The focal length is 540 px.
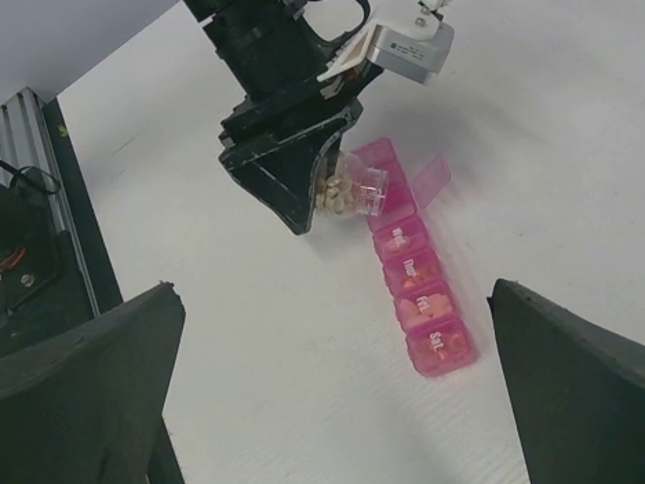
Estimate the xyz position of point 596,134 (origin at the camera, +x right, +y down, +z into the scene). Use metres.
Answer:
(0.204, -0.080, 0.389)

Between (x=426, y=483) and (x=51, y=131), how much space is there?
26.11 inches

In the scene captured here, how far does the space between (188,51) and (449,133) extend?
1.297ft

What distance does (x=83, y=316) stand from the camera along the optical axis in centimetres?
50.8

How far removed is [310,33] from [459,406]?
250 millimetres

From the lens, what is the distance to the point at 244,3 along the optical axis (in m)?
0.30

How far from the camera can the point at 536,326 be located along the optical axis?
0.12 meters

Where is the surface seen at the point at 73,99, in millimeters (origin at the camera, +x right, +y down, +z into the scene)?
(-343, -196, 747)

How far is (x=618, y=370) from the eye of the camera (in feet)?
0.28

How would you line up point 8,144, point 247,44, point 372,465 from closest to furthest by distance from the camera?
point 247,44 → point 372,465 → point 8,144

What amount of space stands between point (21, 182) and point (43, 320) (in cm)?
20.5

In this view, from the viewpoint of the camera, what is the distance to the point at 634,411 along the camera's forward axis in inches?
3.04

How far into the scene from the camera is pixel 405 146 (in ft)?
1.50

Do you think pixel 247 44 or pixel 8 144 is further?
pixel 8 144

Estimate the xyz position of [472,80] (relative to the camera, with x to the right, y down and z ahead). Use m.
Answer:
(0.132, -0.142, 0.464)

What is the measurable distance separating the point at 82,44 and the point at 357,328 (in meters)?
0.68

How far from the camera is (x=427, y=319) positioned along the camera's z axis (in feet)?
1.15

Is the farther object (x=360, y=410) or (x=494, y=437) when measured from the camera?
(x=360, y=410)

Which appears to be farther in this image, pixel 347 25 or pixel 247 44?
pixel 347 25

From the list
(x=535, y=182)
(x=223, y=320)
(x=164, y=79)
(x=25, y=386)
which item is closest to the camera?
(x=25, y=386)

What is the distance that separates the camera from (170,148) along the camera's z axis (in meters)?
0.60

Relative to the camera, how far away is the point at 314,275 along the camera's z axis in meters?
0.43

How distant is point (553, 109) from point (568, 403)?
368 millimetres
